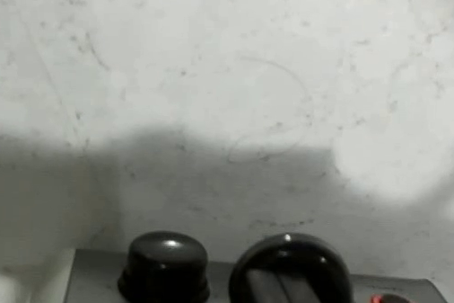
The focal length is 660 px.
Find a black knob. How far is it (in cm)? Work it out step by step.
Location: (161, 283)
Edges: (120, 276), (205, 276)
Size in the image = 205 - 120 = 85 px
True size ≈ 2.7 cm
Depth = focal length * true size / size in the image = 660 * 2.7 / 85 = 21.0 cm
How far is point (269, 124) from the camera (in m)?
0.238
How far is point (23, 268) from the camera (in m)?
0.264
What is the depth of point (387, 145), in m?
0.242
